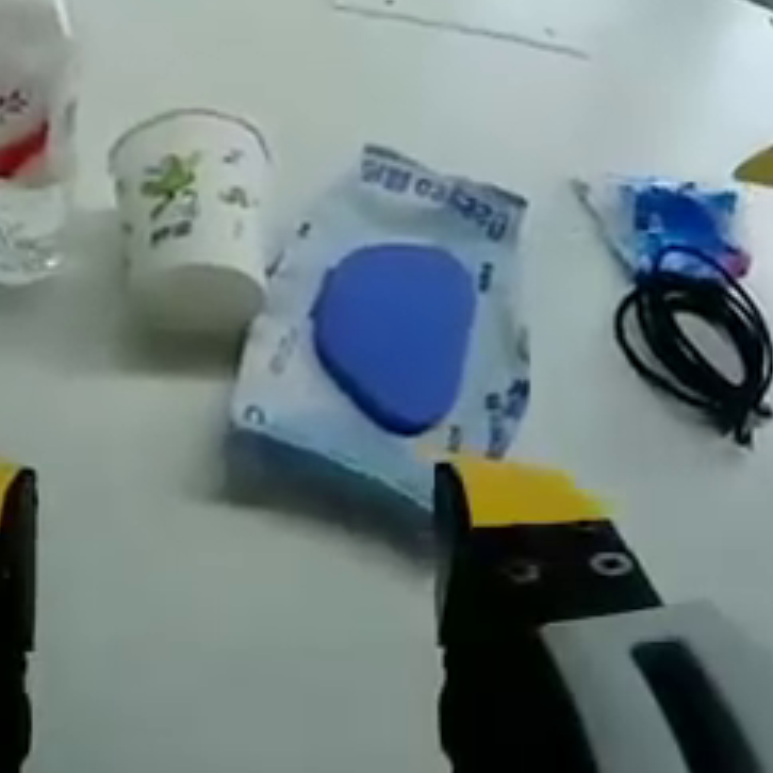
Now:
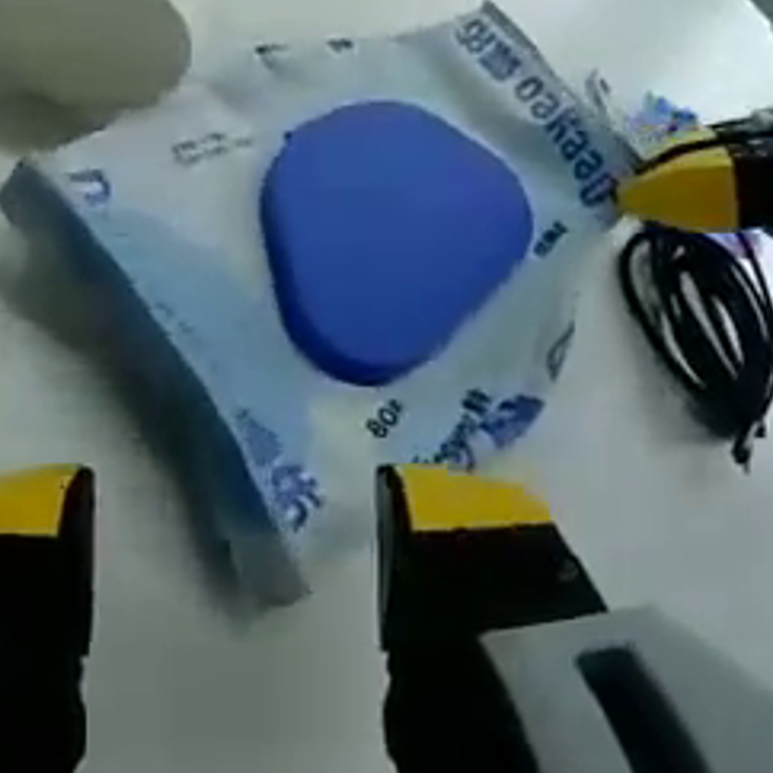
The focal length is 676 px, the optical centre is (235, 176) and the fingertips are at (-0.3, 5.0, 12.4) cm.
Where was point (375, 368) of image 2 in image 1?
[430, 421]
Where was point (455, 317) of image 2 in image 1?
[458, 365]
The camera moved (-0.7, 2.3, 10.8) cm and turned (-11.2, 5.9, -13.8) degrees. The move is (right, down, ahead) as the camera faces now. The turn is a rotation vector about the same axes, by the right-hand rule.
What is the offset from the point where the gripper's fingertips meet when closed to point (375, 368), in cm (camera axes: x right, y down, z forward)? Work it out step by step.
Same point in image 1: (430, 421)
Lens distortion: too large to triangulate
Depth ≈ 15.4 cm
Right of the camera ≈ 3.3 cm
Down from the camera ≈ 4.6 cm
Offset = (right, down, depth) − fingertips = (3.3, 4.6, 15.4) − (-0.3, 5.0, 12.4) = (3.6, -0.4, 3.0) cm
If I closed now, would that point be between the fingertips? no
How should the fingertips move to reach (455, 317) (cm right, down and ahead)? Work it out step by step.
Same point in image 1: (458, 365)
Lens distortion: too large to triangulate
Depth ≈ 17.3 cm
Right of the camera ≈ 5.9 cm
Down from the camera ≈ 3.8 cm
Offset = (right, down, depth) − fingertips = (5.9, 3.8, 17.3) − (-0.3, 5.0, 12.4) = (6.2, -1.2, 4.9) cm
If I closed now, would that point be between the fingertips? no
